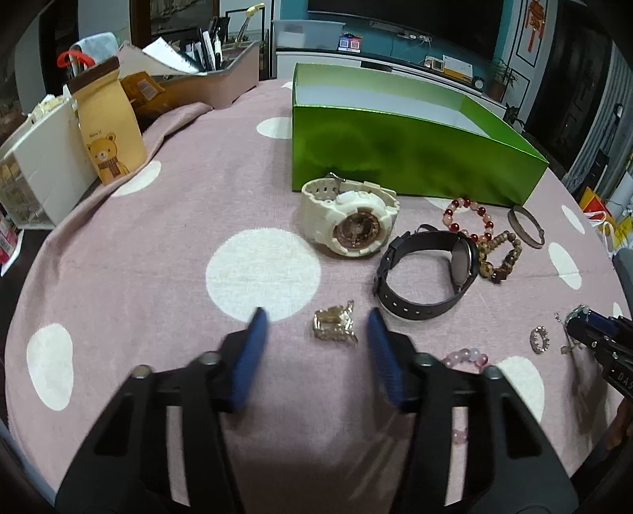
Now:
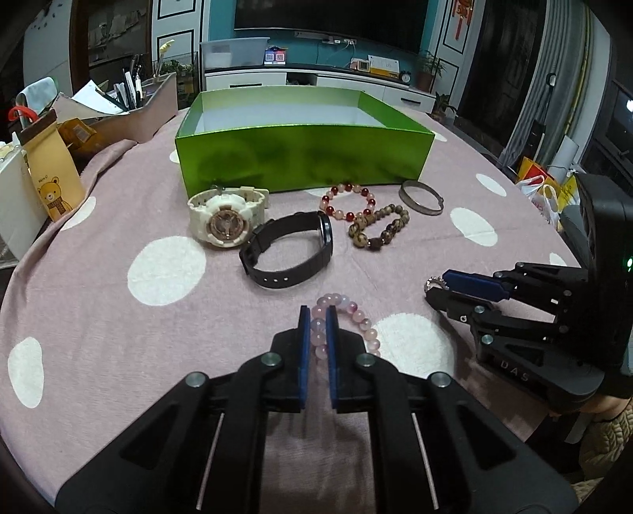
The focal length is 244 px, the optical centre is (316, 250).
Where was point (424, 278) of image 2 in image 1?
[532, 318]
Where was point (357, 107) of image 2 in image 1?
[458, 111]
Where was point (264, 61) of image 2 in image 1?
[338, 47]
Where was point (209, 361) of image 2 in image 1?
[325, 406]
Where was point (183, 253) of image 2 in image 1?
[288, 253]
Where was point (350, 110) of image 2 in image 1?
[453, 113]
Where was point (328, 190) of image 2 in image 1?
[449, 202]
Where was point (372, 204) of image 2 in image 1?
[491, 227]
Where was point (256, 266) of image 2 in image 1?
[384, 286]
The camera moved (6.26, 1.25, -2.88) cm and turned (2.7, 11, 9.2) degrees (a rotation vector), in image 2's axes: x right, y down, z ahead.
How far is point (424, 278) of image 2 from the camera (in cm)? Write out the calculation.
In image 1: (532, 318)
Lens distortion: too large to triangulate
Estimated depth ≈ 19.0 cm
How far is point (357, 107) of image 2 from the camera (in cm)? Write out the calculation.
In image 1: (458, 111)
Lens distortion: too large to triangulate
Estimated depth ≈ 38.2 cm
